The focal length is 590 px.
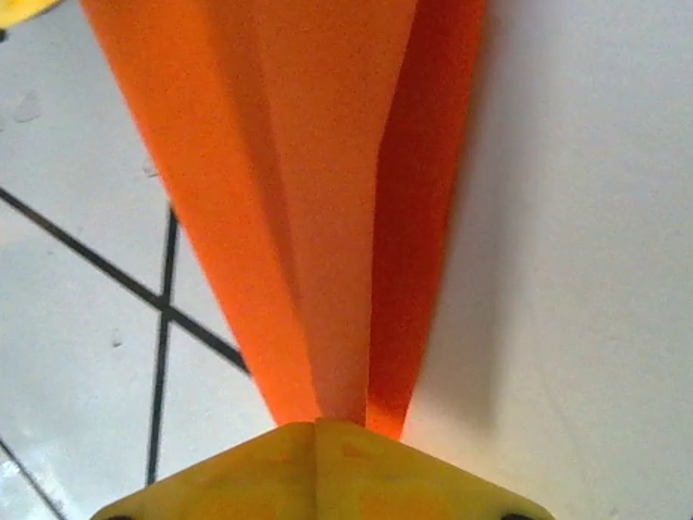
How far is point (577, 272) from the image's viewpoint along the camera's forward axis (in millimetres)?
75

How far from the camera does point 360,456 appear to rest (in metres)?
0.079

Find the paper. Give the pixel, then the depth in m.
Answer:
(317, 96), 0.083 m

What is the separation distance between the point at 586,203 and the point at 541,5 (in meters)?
0.024

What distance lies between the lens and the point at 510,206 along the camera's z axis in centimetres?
7.8

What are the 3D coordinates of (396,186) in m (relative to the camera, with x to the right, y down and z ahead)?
(0.007, -0.010, 0.082)

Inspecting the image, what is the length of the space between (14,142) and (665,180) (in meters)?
0.160

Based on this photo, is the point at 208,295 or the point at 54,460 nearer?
the point at 208,295

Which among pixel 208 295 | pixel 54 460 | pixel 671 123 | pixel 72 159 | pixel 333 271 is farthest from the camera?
pixel 54 460

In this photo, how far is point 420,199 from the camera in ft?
0.266

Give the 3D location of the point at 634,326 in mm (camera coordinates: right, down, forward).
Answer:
(34, 8, 72)

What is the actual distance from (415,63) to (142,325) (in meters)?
0.092

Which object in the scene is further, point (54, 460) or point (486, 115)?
point (54, 460)

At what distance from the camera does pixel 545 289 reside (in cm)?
7.7

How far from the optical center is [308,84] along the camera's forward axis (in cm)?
8.4

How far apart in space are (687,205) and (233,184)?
0.215 ft

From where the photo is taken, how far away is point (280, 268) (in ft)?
0.315

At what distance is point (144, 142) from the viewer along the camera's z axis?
121 millimetres
